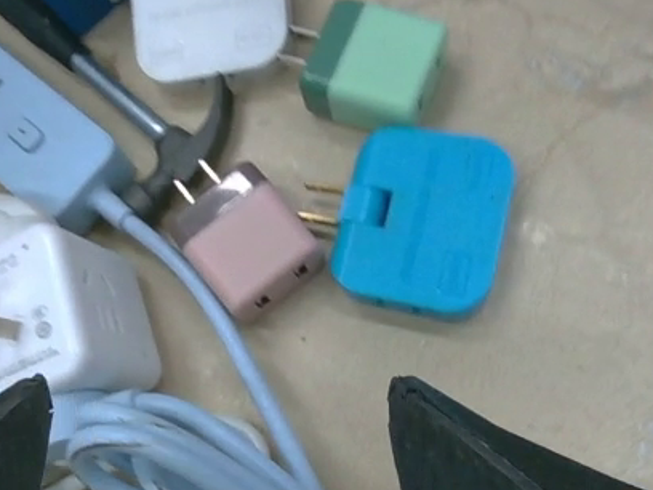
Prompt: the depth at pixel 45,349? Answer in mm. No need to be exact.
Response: About 207 millimetres

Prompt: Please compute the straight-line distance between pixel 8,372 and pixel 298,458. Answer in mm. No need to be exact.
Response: About 98 millimetres

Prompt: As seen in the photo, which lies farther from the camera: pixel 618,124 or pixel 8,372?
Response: Pixel 618,124

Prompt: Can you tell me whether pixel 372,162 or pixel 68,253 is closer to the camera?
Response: Pixel 68,253

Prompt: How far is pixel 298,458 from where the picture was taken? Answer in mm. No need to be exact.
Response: About 225 millimetres

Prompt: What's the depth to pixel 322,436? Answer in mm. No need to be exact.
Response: About 248 millimetres

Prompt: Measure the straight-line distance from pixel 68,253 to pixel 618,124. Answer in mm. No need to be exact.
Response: About 200 millimetres

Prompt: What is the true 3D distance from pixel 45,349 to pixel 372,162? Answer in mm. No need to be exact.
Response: About 132 millimetres

